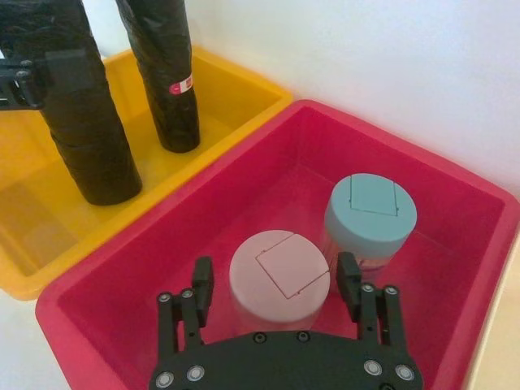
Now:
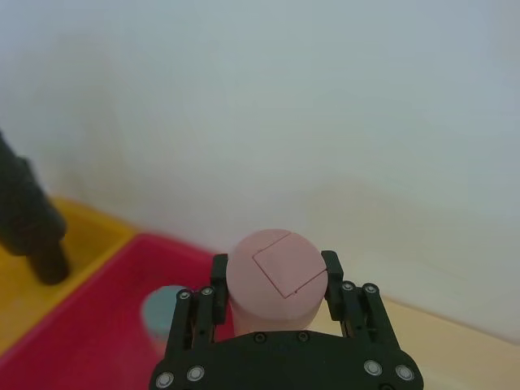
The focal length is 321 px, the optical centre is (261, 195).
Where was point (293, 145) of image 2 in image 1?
out of view
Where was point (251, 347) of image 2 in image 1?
on the gripper
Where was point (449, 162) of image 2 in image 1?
out of view
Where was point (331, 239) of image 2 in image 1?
out of view
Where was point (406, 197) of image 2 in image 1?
out of view
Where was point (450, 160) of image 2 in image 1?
out of view
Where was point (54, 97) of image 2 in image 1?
out of view
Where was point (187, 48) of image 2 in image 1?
out of view
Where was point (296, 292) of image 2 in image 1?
moved
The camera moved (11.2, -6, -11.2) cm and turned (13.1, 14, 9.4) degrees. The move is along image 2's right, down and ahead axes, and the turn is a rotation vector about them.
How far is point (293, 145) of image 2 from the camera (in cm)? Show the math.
In image 1: out of view, so can't triangulate
Estimated depth ≈ 27.5 cm
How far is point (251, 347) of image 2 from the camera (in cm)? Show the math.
In image 1: it moves with the camera, so can't triangulate
Estimated depth ≈ 10.8 cm
